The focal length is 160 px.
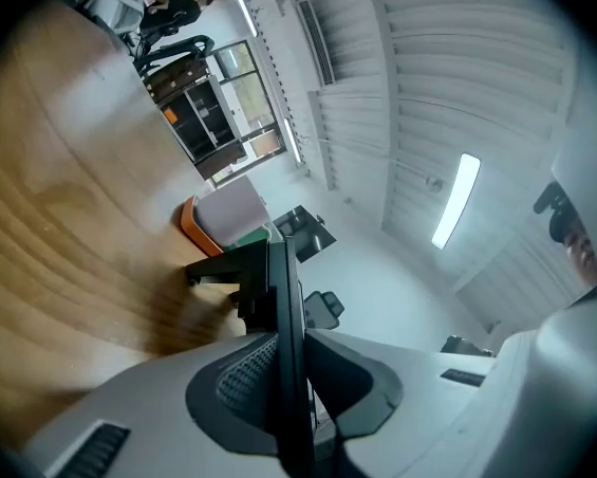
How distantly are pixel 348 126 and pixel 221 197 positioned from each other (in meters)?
3.151

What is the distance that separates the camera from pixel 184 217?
18.3 cm

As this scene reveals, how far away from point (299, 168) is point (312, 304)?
4.212 m

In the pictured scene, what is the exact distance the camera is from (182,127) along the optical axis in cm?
144.3

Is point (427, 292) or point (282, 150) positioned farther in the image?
point (282, 150)

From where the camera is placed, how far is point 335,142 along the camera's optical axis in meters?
3.031

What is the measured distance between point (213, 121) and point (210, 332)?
2.310 meters

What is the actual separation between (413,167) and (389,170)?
44.5 cm

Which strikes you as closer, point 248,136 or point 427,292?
point 427,292

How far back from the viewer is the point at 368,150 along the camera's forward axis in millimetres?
2387

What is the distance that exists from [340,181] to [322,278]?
2417 millimetres

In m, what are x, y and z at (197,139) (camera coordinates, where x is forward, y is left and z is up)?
(1.663, 1.295, 1.300)

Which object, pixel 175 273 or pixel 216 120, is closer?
pixel 175 273

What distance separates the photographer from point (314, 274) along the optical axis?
2755mm

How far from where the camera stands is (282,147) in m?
4.642

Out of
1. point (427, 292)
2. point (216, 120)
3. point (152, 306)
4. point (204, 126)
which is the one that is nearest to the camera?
point (152, 306)

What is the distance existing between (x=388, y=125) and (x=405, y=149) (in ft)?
1.395

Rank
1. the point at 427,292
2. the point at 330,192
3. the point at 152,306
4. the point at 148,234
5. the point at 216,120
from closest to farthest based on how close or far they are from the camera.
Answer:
the point at 152,306
the point at 148,234
the point at 216,120
the point at 427,292
the point at 330,192

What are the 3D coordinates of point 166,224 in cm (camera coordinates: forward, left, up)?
(15.2, 15.1, 1.8)

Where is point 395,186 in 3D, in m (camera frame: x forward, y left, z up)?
(2.315, -1.580, 0.863)

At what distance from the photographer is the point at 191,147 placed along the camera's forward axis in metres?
1.700

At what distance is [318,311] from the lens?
1.842 metres

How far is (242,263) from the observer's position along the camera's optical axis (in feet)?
0.434
